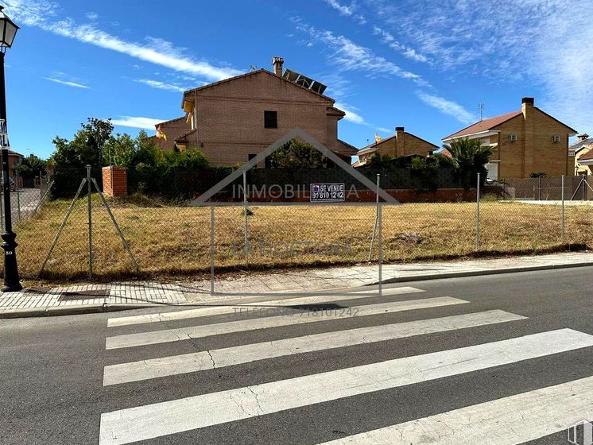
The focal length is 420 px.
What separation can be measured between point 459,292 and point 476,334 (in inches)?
94.9

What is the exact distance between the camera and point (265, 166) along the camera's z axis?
1206 inches

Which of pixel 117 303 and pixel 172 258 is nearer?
pixel 117 303

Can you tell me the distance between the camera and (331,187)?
47.8 feet

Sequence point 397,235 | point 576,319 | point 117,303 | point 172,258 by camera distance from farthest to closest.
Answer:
point 397,235 > point 172,258 > point 117,303 > point 576,319

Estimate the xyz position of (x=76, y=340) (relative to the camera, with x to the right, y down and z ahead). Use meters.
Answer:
(-2.62, 1.41, 4.97)

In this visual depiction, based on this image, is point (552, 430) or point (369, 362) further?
point (369, 362)

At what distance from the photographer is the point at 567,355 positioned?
420 cm

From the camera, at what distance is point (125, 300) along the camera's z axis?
6750mm

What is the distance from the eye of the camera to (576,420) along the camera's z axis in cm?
304

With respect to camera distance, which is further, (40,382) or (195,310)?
(195,310)

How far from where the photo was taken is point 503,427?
2958 mm

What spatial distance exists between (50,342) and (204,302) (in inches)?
93.7

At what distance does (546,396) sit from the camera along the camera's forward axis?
3383 mm

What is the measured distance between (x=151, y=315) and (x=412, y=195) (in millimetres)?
25233

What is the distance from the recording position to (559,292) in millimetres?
7052

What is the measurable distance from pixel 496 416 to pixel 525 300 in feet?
12.9

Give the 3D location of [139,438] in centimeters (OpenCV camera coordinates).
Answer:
(-108, 149, 288)

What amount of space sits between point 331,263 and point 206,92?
24872mm

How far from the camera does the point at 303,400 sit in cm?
337

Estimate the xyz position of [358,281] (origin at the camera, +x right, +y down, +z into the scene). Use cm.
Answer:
(121, 116, 823)

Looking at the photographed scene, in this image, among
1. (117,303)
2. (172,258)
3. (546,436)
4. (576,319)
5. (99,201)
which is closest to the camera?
(546,436)

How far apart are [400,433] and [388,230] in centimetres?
983
